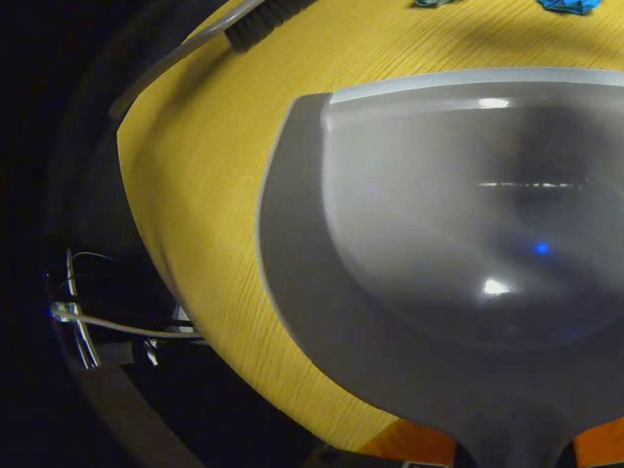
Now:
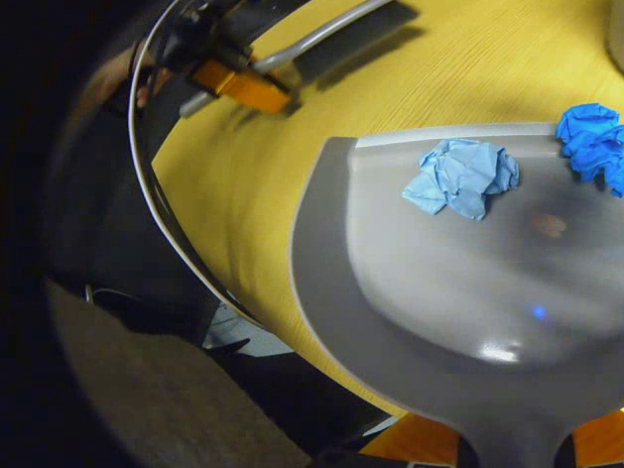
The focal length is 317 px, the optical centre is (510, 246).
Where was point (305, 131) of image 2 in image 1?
[270, 93]
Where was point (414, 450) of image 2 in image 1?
on the gripper
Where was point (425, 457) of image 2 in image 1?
on the gripper
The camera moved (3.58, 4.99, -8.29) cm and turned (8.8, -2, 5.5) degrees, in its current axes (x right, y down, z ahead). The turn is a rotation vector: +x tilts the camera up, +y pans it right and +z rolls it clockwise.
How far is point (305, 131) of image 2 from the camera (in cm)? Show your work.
Same point in image 1: (270, 93)
Lens distortion: too large to triangulate
Estimated depth ~ 25.2 cm
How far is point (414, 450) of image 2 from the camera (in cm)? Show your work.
Same point in image 1: it moves with the camera, so can't triangulate
Estimated depth ~ 8.0 cm
